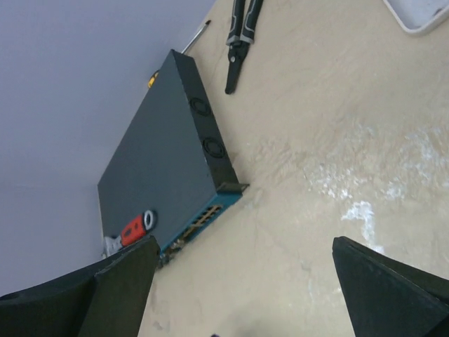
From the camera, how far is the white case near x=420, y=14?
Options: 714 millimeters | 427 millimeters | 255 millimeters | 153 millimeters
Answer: 255 millimeters
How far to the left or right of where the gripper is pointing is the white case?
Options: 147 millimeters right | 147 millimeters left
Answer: 147 millimeters right
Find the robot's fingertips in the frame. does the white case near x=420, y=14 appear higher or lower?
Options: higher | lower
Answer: higher
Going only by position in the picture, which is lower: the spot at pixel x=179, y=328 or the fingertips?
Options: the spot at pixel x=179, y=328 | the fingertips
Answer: the spot at pixel x=179, y=328
